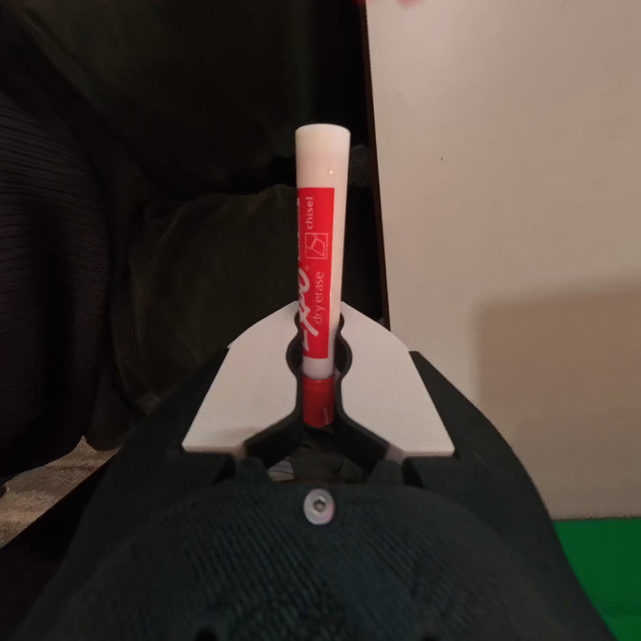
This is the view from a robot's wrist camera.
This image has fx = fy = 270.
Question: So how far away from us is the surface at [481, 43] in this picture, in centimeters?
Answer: Measured from the camera, the surface at [481, 43] is 12.8 cm away.

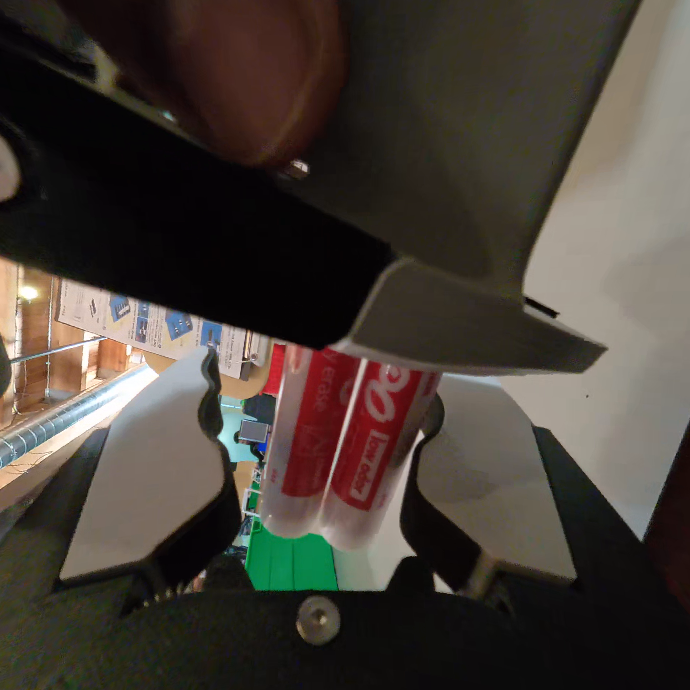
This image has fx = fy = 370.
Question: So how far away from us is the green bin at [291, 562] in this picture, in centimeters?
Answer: Measured from the camera, the green bin at [291, 562] is 39.0 cm away.

